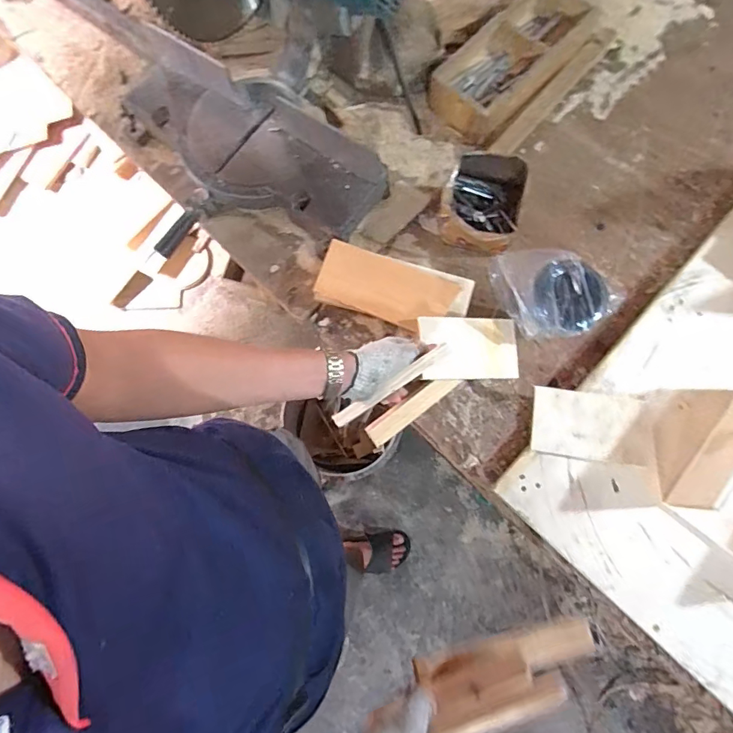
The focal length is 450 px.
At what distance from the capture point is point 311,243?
0.745 m

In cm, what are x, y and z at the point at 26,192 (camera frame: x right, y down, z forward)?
(-118.7, -60.9, 158.1)

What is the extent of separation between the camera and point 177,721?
273mm

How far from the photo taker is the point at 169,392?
43.7 cm

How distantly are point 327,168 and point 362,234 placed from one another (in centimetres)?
11.4

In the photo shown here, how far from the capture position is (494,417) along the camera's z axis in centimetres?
66.7

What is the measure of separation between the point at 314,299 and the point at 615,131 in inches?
22.72

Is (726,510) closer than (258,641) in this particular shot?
No

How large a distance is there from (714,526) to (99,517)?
0.689 meters

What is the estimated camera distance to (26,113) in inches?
61.77

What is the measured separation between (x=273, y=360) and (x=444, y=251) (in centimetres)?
37.1

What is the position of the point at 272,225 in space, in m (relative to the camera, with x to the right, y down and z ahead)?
(-0.158, -0.235, 0.755)

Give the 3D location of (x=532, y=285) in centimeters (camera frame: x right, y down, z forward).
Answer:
(23.6, -11.6, 64.3)

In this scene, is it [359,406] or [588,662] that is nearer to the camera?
[359,406]

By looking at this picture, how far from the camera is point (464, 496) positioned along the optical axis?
134.8 cm

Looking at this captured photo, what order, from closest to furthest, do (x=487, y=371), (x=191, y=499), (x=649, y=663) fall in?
(x=191, y=499), (x=487, y=371), (x=649, y=663)

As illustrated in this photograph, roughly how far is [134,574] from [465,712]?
0.375 metres

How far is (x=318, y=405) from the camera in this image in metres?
1.335

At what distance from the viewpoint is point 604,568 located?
57.9 centimetres

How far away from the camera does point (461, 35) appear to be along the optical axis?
2.639 ft

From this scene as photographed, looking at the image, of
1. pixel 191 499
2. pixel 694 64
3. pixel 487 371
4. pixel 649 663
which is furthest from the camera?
pixel 649 663

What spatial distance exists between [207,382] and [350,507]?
0.989m

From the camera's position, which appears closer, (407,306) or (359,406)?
(359,406)
